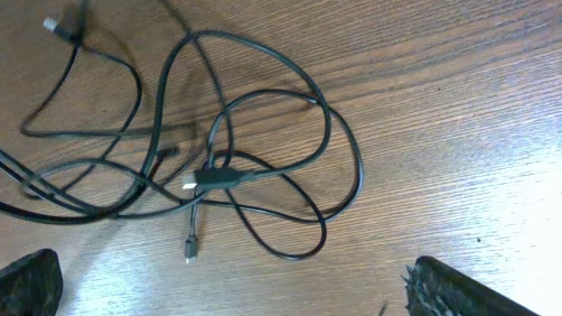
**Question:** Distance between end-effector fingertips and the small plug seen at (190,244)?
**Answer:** 211mm

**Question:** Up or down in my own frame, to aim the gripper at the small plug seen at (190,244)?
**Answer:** down

